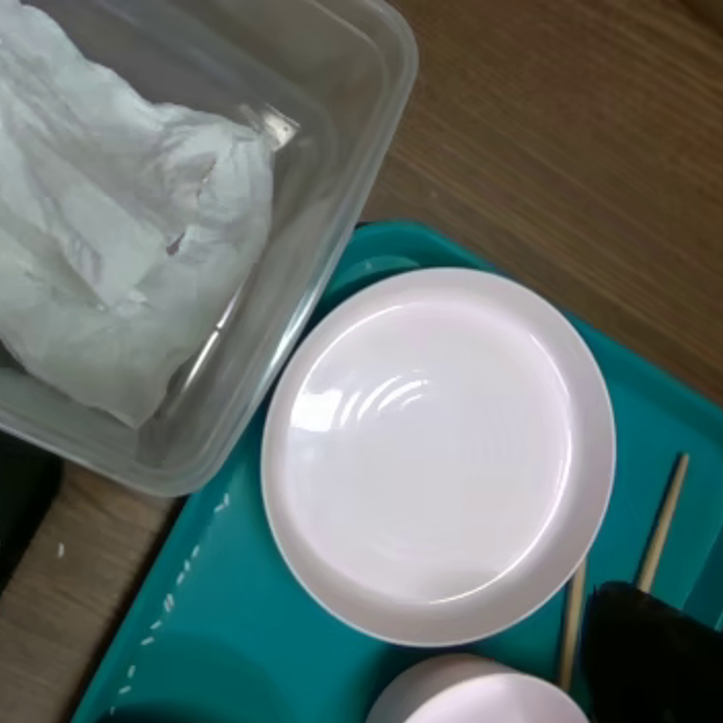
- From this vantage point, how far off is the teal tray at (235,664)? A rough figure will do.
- ~33 centimeters
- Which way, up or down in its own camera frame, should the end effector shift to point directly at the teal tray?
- down
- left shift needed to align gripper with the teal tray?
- yes
